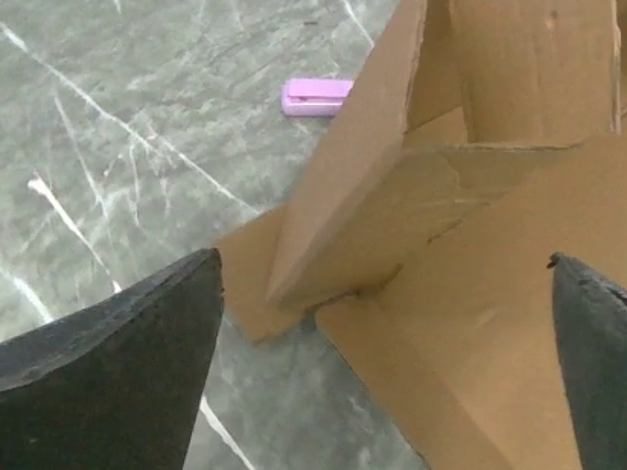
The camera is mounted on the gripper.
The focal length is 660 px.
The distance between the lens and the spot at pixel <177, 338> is 12.4 cm.
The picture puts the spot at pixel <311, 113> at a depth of 40.6 cm.
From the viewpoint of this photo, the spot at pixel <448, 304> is 34.6 cm away.
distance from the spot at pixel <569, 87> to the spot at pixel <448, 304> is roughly 20.2 cm
